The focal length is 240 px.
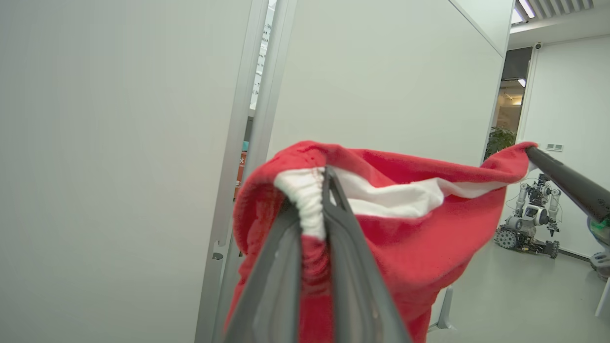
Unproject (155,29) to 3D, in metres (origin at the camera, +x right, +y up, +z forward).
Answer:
(-0.224, 0.213, 0.344)

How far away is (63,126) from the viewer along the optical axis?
308mm

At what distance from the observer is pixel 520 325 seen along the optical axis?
129.9cm

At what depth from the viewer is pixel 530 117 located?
323.6 cm

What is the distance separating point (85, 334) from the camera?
0.36 m

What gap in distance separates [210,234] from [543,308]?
218.4 centimetres

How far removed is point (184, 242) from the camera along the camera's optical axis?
424mm

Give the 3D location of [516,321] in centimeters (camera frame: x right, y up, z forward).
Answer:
(121.4, -86.5, 134.5)

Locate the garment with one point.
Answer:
(412, 239)

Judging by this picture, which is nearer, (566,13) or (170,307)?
(170,307)

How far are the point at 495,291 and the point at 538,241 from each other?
5.946ft

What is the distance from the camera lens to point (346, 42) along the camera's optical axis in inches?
20.63

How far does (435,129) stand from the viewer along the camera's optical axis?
75.3cm

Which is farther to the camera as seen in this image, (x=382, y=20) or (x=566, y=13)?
(x=566, y=13)

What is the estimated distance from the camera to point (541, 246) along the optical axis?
2.74m

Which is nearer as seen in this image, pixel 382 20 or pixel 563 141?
pixel 382 20

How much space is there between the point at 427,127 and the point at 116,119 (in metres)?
0.76

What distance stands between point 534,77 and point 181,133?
181.50 inches
